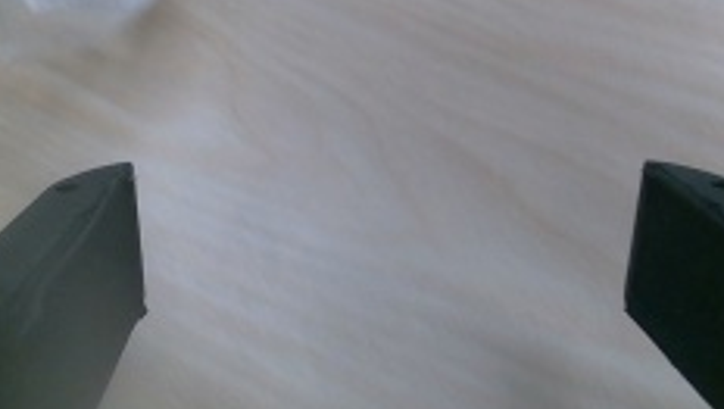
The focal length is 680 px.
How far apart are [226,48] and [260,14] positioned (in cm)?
1.4

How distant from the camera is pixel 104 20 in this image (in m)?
0.175

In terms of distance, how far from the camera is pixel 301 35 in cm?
17.2

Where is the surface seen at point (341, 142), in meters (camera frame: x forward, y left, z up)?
(0.157, 0.005, 0.015)

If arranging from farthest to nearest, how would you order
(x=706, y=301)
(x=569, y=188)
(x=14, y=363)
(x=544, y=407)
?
(x=569, y=188), (x=544, y=407), (x=706, y=301), (x=14, y=363)

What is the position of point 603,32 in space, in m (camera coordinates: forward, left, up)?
(0.172, -0.061, 0.044)

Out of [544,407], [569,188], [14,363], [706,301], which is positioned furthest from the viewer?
[569,188]

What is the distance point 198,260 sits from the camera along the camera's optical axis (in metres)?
0.144

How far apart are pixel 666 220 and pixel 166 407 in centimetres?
9.4

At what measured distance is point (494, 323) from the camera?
0.138m

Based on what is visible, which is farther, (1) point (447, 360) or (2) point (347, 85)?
(2) point (347, 85)

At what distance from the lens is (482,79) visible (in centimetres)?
16.6

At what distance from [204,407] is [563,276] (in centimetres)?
7.6

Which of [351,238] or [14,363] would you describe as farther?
[351,238]

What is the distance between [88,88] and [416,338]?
10.0cm

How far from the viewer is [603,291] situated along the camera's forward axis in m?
0.141

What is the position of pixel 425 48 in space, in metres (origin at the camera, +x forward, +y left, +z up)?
(0.170, -0.016, 0.039)

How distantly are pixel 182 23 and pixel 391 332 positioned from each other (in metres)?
0.098

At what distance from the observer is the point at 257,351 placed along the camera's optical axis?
0.136 m

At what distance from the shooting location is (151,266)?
0.471ft

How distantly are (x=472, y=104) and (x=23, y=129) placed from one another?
0.109 m

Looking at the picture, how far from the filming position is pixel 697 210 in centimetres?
8.4

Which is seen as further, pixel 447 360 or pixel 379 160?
pixel 379 160
